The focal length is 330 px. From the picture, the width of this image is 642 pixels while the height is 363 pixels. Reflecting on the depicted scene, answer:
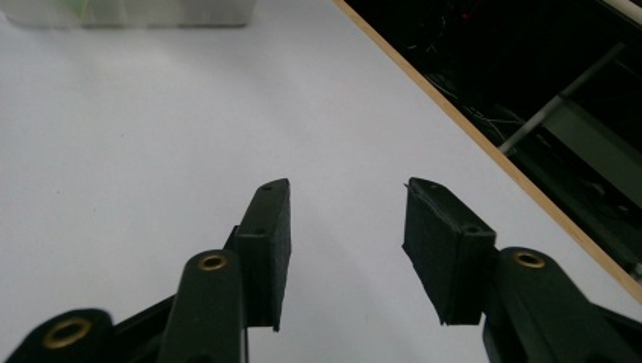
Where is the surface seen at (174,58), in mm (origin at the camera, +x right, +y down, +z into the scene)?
(-133, -113, 300)

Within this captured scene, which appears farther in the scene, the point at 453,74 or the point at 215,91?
the point at 453,74

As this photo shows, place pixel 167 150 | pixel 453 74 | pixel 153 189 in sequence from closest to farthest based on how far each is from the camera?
pixel 153 189
pixel 167 150
pixel 453 74

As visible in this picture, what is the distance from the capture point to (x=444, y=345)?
0.720 ft

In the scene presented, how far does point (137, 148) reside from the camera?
23.2 cm

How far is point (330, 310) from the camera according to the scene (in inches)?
8.19

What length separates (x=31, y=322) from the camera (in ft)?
0.514

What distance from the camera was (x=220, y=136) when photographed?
0.263 m

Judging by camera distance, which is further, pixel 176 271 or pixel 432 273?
pixel 176 271

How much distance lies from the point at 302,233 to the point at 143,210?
0.342ft

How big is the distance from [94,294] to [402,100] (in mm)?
339

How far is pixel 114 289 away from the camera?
176 mm

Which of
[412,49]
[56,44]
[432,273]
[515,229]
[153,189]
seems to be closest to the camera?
[432,273]

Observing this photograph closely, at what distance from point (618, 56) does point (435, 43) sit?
0.815 meters

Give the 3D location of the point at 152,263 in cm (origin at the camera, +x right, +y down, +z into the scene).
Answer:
(-9.7, 4.8, 18.9)

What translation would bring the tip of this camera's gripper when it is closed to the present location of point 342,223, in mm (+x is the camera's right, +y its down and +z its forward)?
(8, 25, 139)

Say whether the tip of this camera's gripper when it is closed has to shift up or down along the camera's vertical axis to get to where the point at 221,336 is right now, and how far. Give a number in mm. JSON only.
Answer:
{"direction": "down", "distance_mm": 17}

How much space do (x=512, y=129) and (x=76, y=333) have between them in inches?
80.42

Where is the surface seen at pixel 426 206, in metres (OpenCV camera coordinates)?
(0.028, 0.007, 0.087)

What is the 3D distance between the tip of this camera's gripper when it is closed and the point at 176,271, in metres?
0.130

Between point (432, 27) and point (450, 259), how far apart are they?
1838mm

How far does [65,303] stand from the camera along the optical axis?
0.165 meters

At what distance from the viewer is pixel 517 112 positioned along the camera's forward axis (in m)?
1.800

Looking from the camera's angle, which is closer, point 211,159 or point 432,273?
point 432,273

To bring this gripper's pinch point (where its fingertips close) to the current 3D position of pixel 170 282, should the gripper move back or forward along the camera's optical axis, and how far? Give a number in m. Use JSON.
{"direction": "forward", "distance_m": 0.075}

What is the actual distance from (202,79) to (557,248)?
1.230ft

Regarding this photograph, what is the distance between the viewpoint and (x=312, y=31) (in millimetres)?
414
